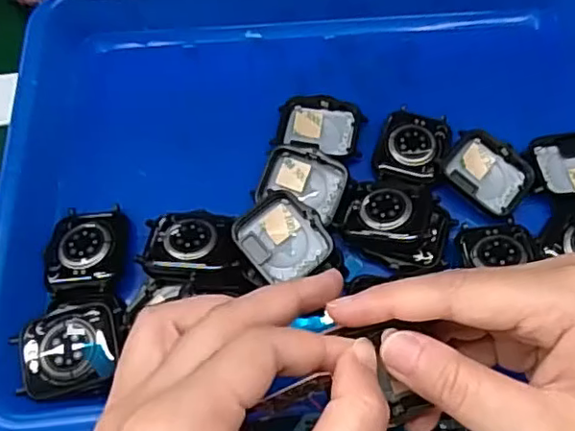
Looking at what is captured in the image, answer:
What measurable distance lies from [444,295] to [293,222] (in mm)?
113

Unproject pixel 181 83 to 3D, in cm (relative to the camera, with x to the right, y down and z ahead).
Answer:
(-6.1, -7.8, 35.5)

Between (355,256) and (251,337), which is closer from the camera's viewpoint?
(251,337)

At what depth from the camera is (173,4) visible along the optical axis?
0.364 m

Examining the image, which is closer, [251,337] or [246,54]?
[251,337]

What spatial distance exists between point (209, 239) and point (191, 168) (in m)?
0.061

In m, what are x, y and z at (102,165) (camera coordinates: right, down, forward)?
(-0.097, -0.027, 0.327)

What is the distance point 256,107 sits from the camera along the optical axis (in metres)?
0.348

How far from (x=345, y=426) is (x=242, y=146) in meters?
0.200

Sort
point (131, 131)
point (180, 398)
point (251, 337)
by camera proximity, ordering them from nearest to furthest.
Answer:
point (180, 398) < point (251, 337) < point (131, 131)

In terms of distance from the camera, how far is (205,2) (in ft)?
1.207

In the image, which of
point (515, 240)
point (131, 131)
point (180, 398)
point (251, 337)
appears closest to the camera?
point (180, 398)

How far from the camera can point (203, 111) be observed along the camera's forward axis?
34.9cm

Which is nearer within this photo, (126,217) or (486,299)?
(486,299)

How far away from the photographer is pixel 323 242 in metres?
0.289

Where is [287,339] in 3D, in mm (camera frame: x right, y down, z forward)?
(0, 38, 191)

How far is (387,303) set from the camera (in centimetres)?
19.9

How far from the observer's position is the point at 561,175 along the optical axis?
30.8 cm

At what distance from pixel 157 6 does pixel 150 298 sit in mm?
180

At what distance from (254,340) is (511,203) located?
173 millimetres

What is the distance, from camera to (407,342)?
0.204 metres

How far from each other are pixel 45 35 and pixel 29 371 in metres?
0.179

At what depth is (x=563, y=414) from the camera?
0.180m
